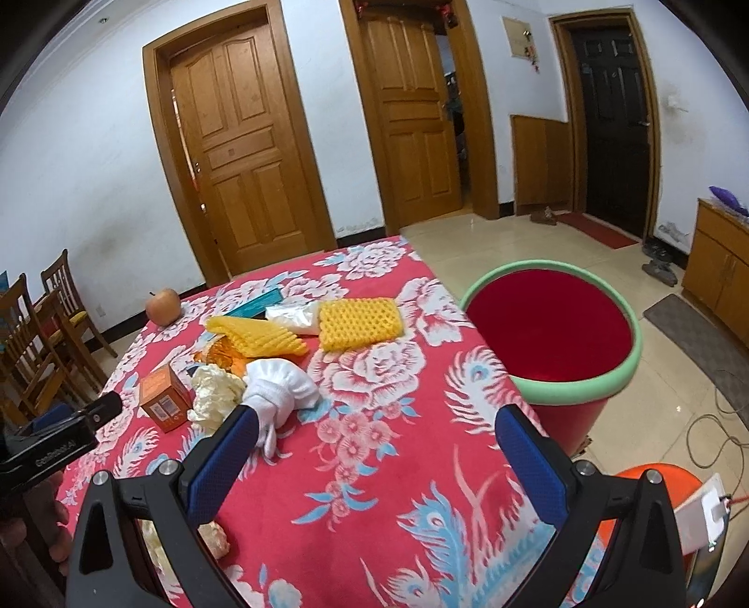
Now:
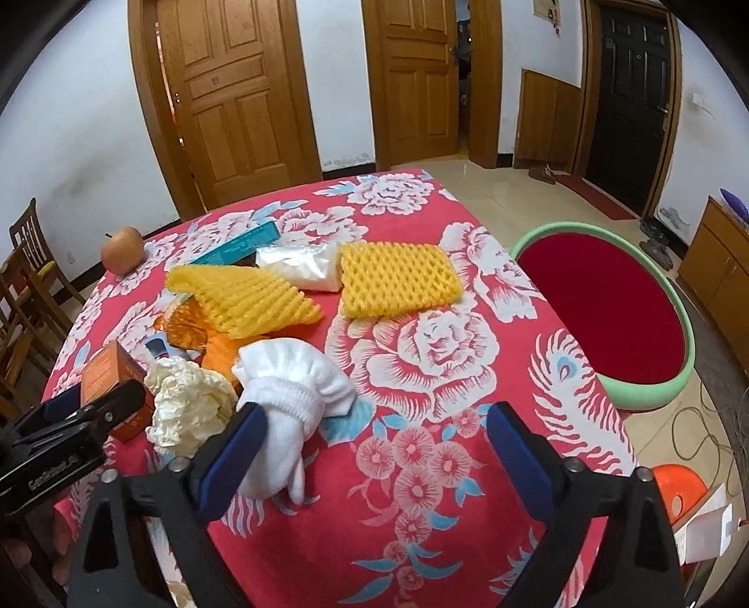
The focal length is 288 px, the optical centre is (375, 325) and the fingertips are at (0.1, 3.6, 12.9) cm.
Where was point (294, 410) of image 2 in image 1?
[271, 398]
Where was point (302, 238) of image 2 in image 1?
[301, 300]
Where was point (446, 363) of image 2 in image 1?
[384, 374]
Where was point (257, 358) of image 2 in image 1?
[256, 368]
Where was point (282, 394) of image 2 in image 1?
[265, 389]
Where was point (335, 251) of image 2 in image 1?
[317, 307]
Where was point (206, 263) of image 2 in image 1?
[232, 315]
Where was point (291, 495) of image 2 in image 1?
[265, 449]
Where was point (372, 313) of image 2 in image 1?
[337, 345]
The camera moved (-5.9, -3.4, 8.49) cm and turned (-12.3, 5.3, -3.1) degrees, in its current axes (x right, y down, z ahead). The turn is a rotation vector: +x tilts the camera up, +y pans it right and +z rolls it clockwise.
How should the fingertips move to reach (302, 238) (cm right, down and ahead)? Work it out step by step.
In image 1: (301, 300)
Lens distortion: small
Corrected for the turn = (301, 300) rotated by (12.3, -5.3, 3.1) degrees = (271, 229)
Disparity in x = 271 − 302 = -31 px
Pixels from centre = 271 − 375 = -104 px
Depth = (focal length × move right − pixels from centre × move ahead) ÷ disparity = (288 × (-5.9) − (-104) × 8.49) ÷ (-31) = (-1699.2 − (-882.96)) ÷ (-31) = -816.24 ÷ (-31) = 26.3 cm
Right of the camera ≈ -7.0 cm
Down from the camera ≈ -8.4 cm
Offset = (right, down, depth) − fingertips = (-7.0, -8.4, 26.3) − (0.1, 3.6, 12.9) = (-7.1, -12.0, 13.4) cm
Between the fingers? no
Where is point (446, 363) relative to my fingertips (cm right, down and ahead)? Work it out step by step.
In image 1: (384, 374)
Lens distortion: small
Corrected for the turn = (384, 374) rotated by (12.3, -5.3, 3.1) degrees = (356, 311)
Disparity in x = 356 − 446 = -90 px
Pixels from centre = 356 − 375 = -19 px
Depth = (focal length × move right − pixels from centre × move ahead) ÷ disparity = (288 × (-5.9) − (-19) × 8.49) ÷ (-90) = (-1699.2 − (-161.31)) ÷ (-90) = -1537.89 ÷ (-90) = 17.1 cm
Right of the camera = (x − centre x) × depth ÷ focal length = (446 − 375) × 17.1 ÷ 288 = 4.2 cm
Down from the camera = (y − centre y) × depth ÷ focal length = (363 − 325) × 17.1 ÷ 288 = 2.3 cm
Offset = (right, down, depth) − fingertips = (4.2, 2.3, 17.1) − (0.1, 3.6, 12.9) = (4.1, -1.3, 4.2) cm
Between the fingers? no
